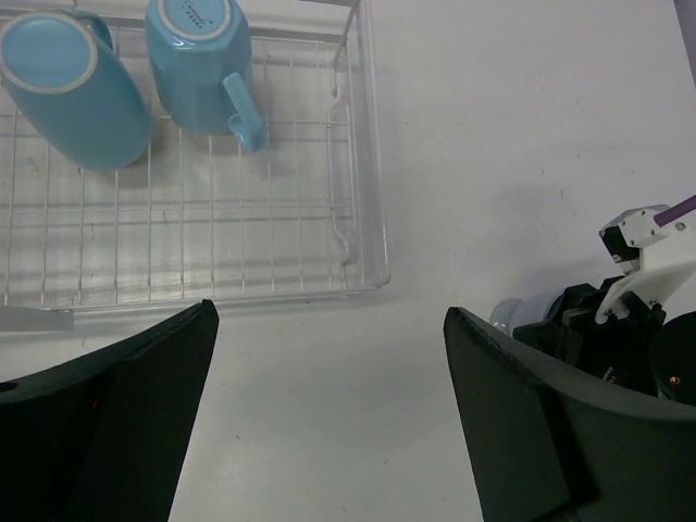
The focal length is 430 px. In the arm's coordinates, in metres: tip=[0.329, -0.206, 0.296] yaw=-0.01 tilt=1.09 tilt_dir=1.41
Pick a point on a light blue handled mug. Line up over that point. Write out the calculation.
Light blue handled mug: at (66, 81)
Spot straight below the gripper: (265, 332)
Offset right in the picture ~ -0.143 m
Offset up in the picture ~ 0.151 m
Picture right, in the arm's axes = (cos(yaw), sin(yaw)) = (cos(-0.01), sin(-0.01)) = (1.000, -0.010)
Picture up, in the arm's axes = (-sin(yaw), cos(yaw)) = (0.010, 1.000)
Move = offset right * picture right + offset up * picture up = -0.143 * (1.000, -0.010) + 0.151 * (0.010, 1.000) = (-0.141, 0.152) m
New position = tip + move = (0.329, -0.206) + (-0.141, 0.152) = (0.188, -0.054) m
Distance to move = sqrt((-0.141)**2 + 0.152**2) = 0.207 m
Lined up already (within 0.02 m)? 0.207 >= 0.02, so no
